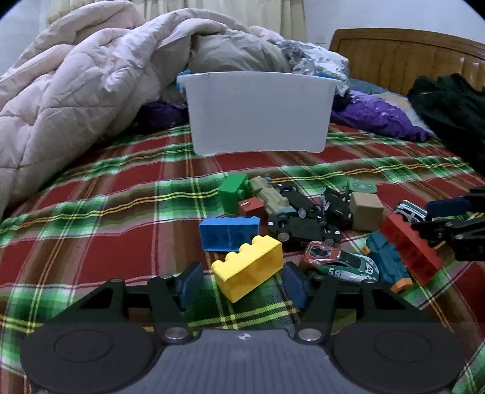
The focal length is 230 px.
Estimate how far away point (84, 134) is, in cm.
37.4
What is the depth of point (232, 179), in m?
0.24
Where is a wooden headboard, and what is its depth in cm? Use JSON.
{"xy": [388, 58], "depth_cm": 90.9}
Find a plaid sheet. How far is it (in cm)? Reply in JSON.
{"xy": [123, 214], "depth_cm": 24.0}
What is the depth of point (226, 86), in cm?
29.8
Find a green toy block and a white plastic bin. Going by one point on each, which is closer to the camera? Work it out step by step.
Green toy block: at (235, 189), depth ≈ 22.3 cm
White plastic bin: at (238, 111), depth ≈ 33.0 cm
Depths: 22.3 < 33.0
Closer: green toy block
